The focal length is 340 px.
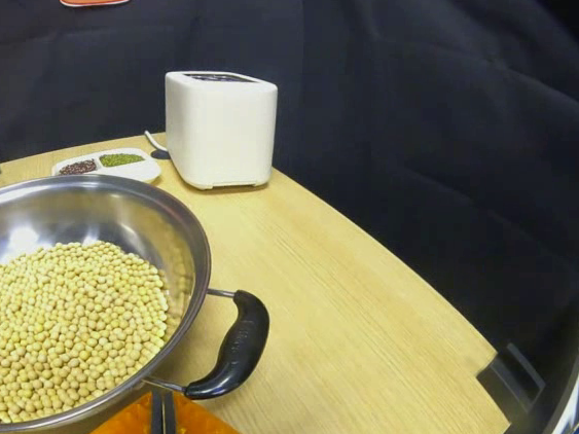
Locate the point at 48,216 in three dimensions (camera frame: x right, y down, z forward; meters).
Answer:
(-0.216, -0.006, 0.243)

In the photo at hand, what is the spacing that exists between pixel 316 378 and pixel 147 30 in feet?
2.594

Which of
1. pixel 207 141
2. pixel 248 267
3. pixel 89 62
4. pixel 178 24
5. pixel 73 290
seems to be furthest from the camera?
pixel 178 24

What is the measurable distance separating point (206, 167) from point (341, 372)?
12.00 inches

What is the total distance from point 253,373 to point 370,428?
9.6cm

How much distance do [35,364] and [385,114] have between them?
0.801 m

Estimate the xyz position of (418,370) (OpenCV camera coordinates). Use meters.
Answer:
(0.117, 0.127, 0.227)

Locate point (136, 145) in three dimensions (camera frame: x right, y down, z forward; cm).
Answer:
(-28.4, -16.5, 57.7)

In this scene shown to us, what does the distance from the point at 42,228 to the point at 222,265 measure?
17.6cm

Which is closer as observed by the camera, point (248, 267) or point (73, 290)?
point (73, 290)

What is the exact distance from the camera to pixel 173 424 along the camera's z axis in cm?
9.3

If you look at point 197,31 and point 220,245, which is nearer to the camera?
point 220,245

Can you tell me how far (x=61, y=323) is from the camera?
17.5 cm

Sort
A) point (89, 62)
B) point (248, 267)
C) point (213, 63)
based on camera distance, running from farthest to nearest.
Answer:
point (213, 63), point (89, 62), point (248, 267)

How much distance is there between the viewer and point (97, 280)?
217 mm

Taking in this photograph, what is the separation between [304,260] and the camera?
1.067 ft

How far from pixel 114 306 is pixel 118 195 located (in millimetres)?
115

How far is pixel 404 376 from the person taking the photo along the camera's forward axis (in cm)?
21.9

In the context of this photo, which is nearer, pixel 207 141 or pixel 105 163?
pixel 207 141

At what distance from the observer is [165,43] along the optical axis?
643mm

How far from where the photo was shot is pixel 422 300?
0.999 ft

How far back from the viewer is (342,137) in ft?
2.685

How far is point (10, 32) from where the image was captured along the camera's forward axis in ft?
1.273
